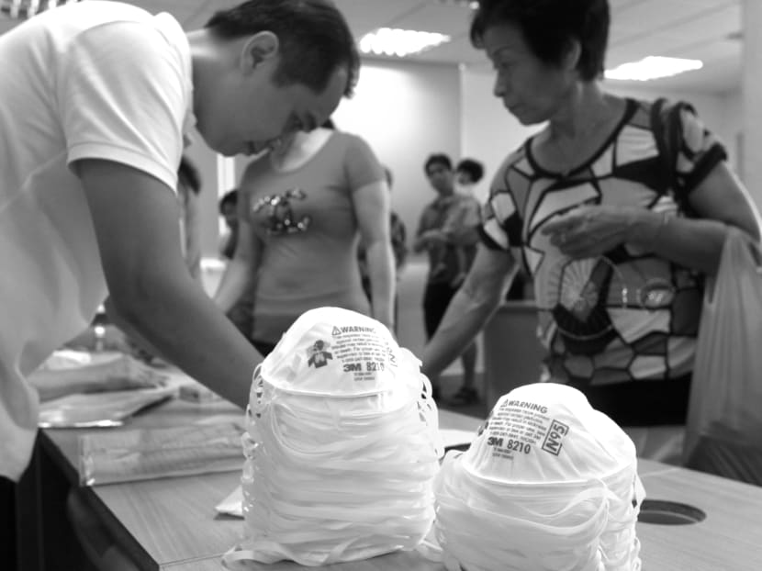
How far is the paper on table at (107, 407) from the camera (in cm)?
140.2
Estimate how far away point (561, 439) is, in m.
0.534
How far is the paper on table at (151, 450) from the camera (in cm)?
104.3
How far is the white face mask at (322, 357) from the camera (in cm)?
61.1
